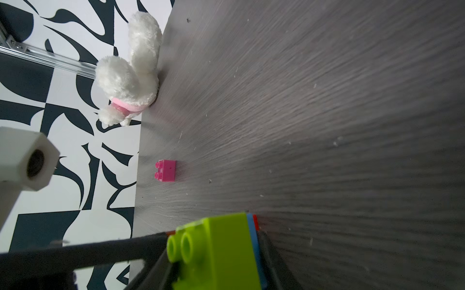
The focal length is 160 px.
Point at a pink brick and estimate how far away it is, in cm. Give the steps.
Pixel: (166, 170)
Endpoints: (164, 181), (166, 160)
Size in the image = sqrt((166 - 164)^2 + (181 - 160)^2) = 21 px
Physical size ≈ 3.1 cm
Distance = focal length * physical size / size in the image = 160 * 3.1 / 21 = 23.6 cm
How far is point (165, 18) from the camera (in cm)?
47.7
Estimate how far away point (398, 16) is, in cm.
6.3
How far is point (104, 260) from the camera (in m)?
0.08
